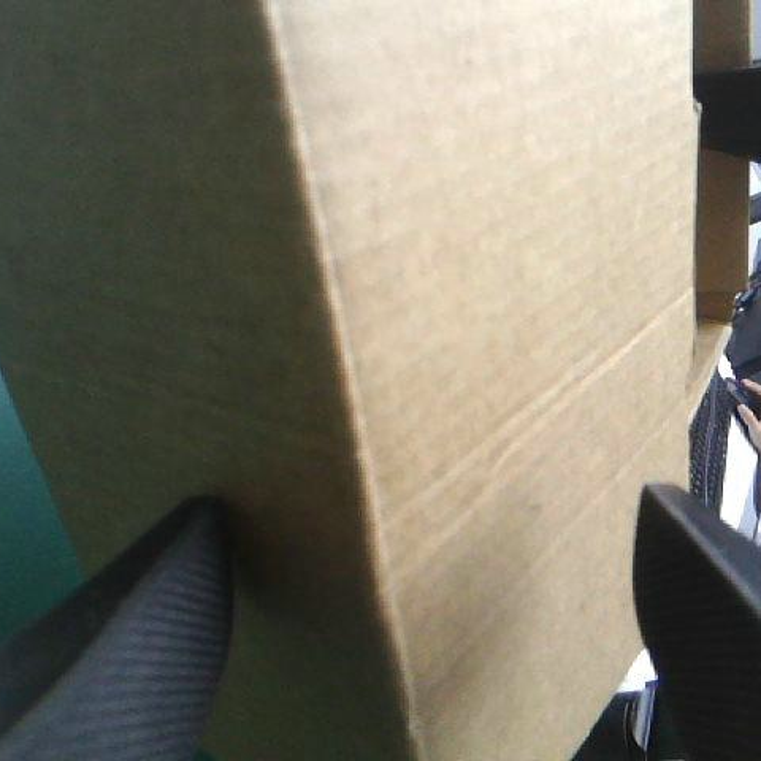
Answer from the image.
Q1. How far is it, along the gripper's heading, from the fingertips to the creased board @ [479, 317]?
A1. 1.2 centimetres.

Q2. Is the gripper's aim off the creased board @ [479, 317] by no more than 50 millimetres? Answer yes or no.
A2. Yes.

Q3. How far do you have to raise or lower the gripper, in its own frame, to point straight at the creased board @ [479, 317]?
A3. Up by 3.3 centimetres.

